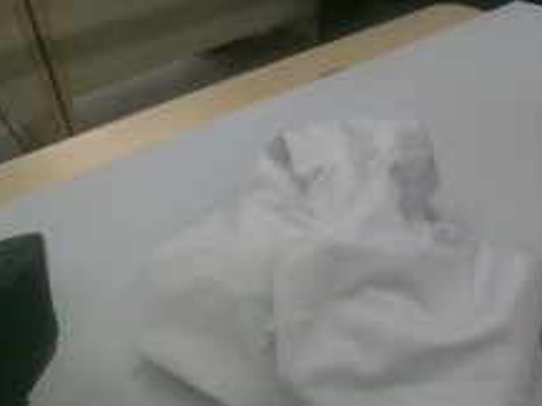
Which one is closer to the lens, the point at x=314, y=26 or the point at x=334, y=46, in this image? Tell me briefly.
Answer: It's the point at x=334, y=46.
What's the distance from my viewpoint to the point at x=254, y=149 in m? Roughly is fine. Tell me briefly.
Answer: About 0.43 meters from the camera.
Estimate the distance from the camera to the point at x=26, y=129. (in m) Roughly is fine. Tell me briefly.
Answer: Roughly 1.48 meters from the viewpoint.
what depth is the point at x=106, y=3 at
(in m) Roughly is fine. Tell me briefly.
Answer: 1.48 meters, roughly.
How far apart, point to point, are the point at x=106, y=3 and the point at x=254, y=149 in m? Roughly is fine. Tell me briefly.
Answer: It comes to 1.24 meters.
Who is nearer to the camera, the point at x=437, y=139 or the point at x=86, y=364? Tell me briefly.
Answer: The nearer one is the point at x=86, y=364.
